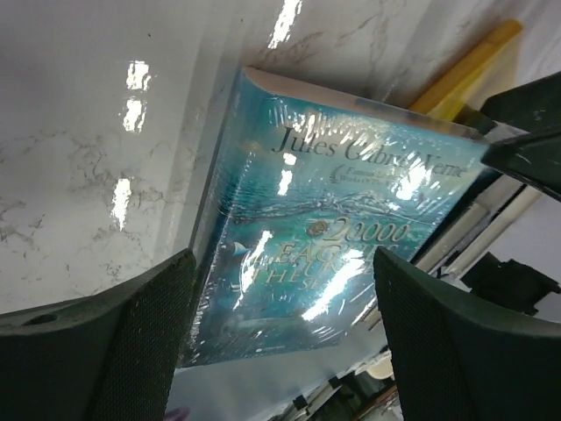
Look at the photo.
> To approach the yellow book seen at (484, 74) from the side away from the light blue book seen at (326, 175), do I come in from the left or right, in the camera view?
right
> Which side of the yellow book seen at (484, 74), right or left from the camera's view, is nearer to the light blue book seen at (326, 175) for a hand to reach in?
left
